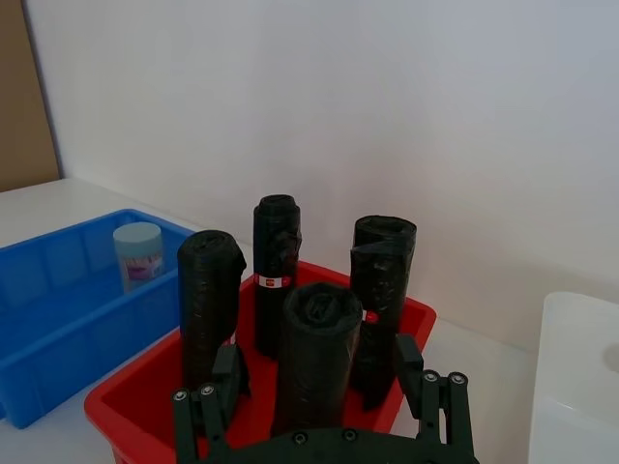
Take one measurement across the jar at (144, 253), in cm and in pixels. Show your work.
Real size ≈ 4.7 cm
Endpoints: (118, 260), (162, 250)
Apparent size = sqrt((162 - 118)^2 + (260 - 250)^2) = 45 px
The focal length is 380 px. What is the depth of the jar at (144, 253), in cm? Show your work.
Depth = focal length * real size / apparent size = 380 * 4.7 / 45 = 39.7 cm
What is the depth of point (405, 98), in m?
0.394
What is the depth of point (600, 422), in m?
0.322
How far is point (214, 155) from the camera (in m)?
0.559
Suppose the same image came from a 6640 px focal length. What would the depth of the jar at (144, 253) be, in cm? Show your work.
Depth = focal length * real size / apparent size = 6640 * 4.7 / 45 = 693.5 cm
